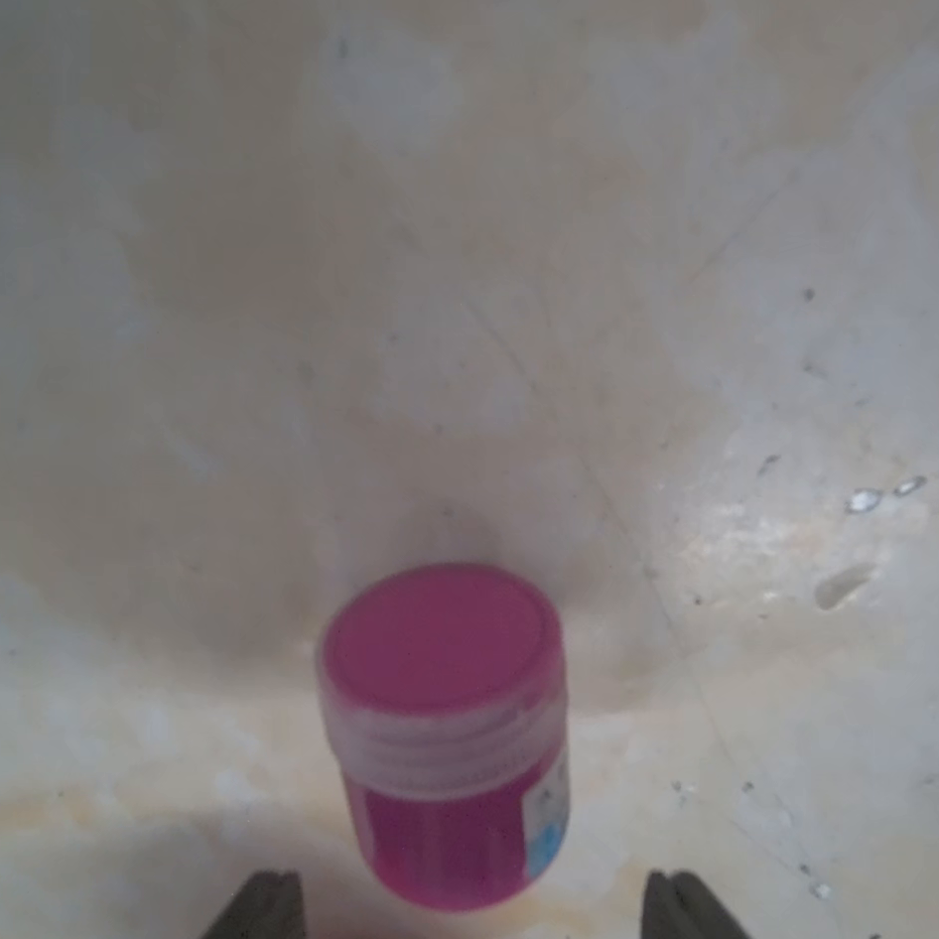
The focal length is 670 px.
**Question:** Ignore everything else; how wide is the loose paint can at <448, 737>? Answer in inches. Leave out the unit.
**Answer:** 1.2

